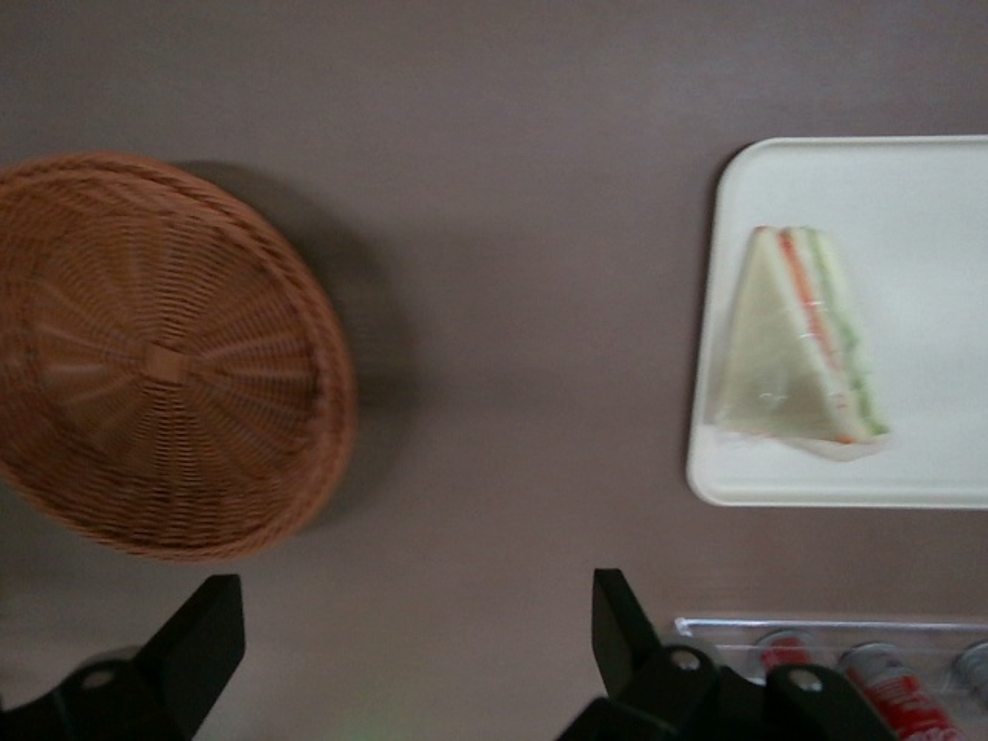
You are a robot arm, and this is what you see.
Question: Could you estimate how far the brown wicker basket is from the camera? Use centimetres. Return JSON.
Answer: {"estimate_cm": 44.5}

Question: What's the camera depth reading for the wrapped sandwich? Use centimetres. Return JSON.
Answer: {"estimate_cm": 42.3}

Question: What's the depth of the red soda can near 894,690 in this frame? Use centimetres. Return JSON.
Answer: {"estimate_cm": 47.1}

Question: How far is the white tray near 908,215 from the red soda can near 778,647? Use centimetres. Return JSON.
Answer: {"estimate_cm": 35.9}

